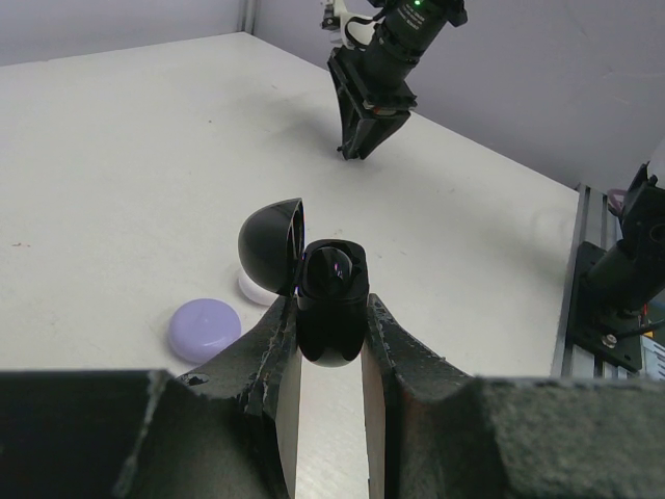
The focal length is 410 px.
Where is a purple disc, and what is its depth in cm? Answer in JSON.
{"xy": [204, 327], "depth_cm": 27.9}
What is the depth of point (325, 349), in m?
0.115
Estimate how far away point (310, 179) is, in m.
0.481
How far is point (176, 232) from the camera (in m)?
0.365
